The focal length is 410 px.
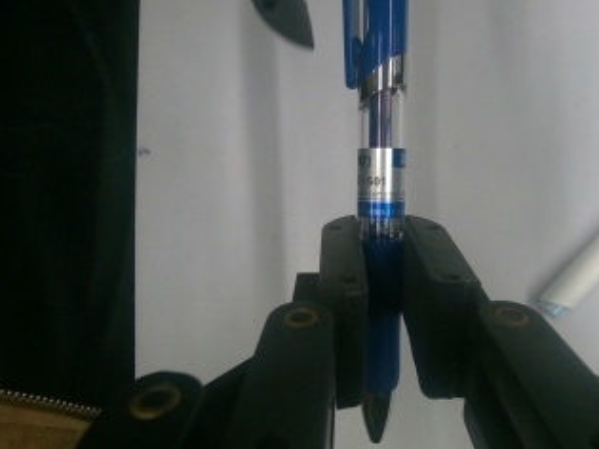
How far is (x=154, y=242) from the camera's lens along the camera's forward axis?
18.5cm

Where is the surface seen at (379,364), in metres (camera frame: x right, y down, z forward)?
(0.017, 0.030, 0.086)

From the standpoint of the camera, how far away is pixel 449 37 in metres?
0.18

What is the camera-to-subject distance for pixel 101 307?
7.55 inches

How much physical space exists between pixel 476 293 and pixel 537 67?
0.15 metres

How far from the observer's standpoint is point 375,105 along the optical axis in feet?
0.26

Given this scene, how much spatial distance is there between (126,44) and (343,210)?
120mm

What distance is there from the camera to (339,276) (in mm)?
72

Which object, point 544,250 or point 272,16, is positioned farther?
point 544,250

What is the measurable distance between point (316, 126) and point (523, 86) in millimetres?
94

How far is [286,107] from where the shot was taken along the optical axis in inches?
7.14

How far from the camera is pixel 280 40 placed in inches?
7.15

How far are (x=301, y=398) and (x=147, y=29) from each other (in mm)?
183

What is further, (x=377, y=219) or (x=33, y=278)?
(x=33, y=278)

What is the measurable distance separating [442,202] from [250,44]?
109 millimetres

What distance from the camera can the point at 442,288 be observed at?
2.64 inches

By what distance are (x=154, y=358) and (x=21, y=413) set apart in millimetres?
63

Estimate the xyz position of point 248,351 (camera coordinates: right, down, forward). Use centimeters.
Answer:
(-2.2, 5.5, 18.3)

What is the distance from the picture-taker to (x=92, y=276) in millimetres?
191

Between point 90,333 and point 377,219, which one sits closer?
point 377,219

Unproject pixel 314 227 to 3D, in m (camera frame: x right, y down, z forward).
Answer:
(0.007, 0.001, 0.181)
